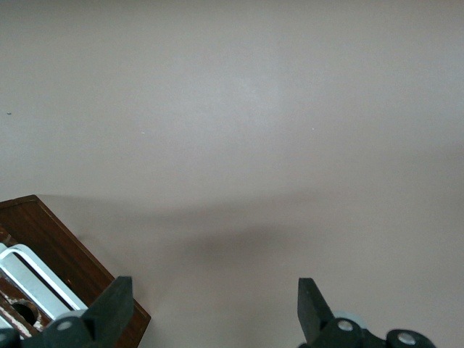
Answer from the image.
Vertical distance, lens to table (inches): 22
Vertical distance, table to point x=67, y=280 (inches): 4
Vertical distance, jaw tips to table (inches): 16
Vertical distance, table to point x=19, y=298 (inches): 8
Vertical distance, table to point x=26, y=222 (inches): 3
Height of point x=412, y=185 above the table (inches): 0
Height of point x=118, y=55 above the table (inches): 0
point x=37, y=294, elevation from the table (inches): 7
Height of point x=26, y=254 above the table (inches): 6
